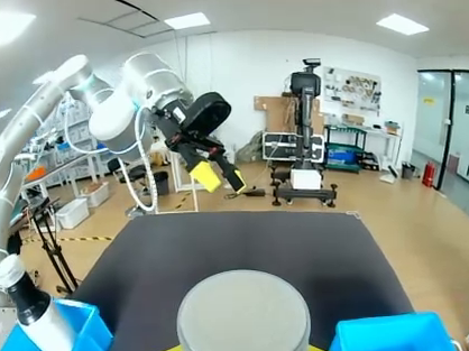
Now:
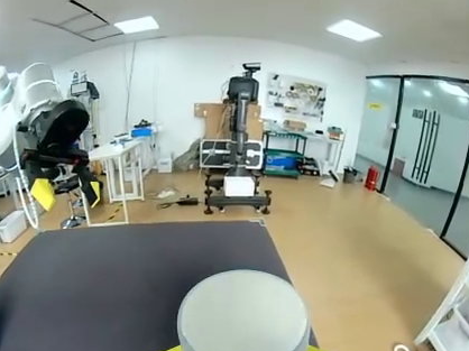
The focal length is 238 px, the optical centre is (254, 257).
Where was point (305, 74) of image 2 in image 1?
[360, 68]
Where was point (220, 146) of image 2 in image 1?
[283, 139]
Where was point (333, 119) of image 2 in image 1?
[390, 113]
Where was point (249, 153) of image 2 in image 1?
[313, 146]
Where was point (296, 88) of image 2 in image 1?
[352, 81]
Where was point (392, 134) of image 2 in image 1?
[446, 130]
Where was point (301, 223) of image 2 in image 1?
[365, 218]
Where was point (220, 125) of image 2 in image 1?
[285, 119]
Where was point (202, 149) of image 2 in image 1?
[264, 142]
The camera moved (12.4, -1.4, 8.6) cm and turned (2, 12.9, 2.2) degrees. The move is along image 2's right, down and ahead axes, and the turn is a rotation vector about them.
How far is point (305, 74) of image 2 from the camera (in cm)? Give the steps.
Match in image 1: (360, 68)
Lens distortion: too large to triangulate
Depth ≈ 325.5 cm
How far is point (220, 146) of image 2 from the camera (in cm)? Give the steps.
Match in image 1: (283, 139)
Lens distortion: too large to triangulate
Depth ≈ 322.2 cm
